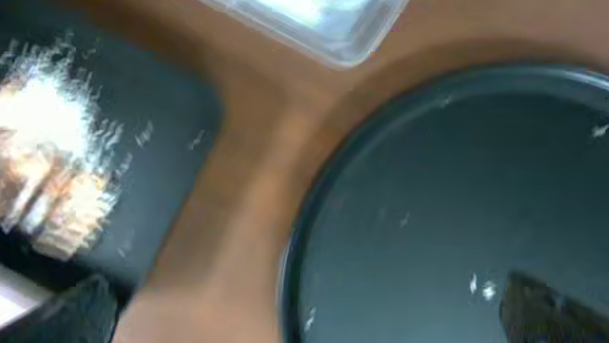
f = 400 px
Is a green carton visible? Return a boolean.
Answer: False
Estimate the true distance between the spot at pixel <315, 335> and the shallow black tray located at <164, 129>.
Answer: 199 millimetres.
dist the spot at pixel <120, 325> to the spot at pixel <420, 217>?
Answer: 249 millimetres.
